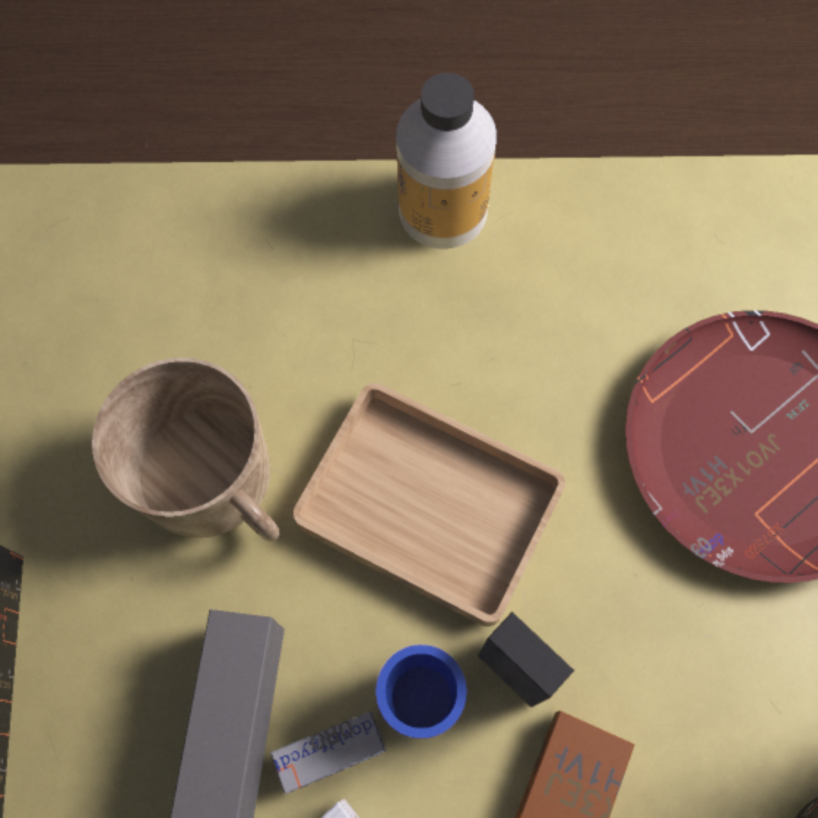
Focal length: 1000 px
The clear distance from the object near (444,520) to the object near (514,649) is 0.5 cm.
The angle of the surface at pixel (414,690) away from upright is 90°.
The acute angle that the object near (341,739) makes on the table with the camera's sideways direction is 22°.
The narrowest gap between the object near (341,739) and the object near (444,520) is 7.3 cm.
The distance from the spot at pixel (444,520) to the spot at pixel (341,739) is 14.0 cm.
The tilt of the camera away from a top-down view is 19°.
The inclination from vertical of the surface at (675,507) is 64°.
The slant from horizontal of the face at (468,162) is 56°.
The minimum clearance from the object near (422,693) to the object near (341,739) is 0.7 cm.
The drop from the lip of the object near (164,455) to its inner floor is 7.3 cm.
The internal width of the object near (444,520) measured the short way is 9.1 cm.
